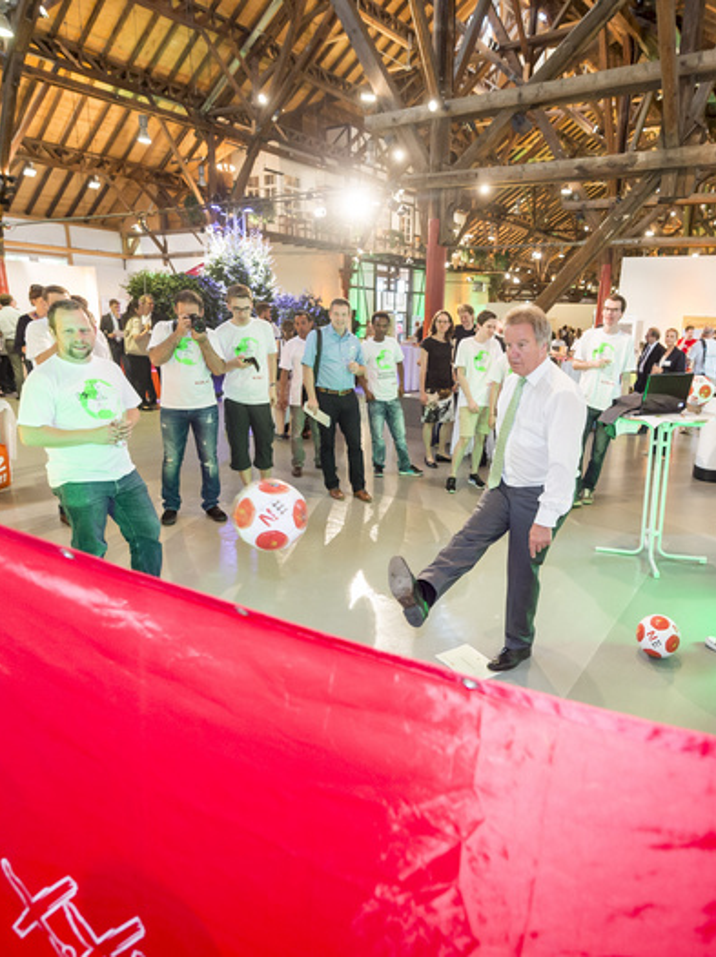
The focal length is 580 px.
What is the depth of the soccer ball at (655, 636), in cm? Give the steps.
Endpoints: (657, 614), (657, 659)
Real size: about 25.1 cm
Size in the image = 659 - 614 = 45 px
Depth = focal length * real size / size in the image = 580 * 25.1 / 45 = 323.5 cm
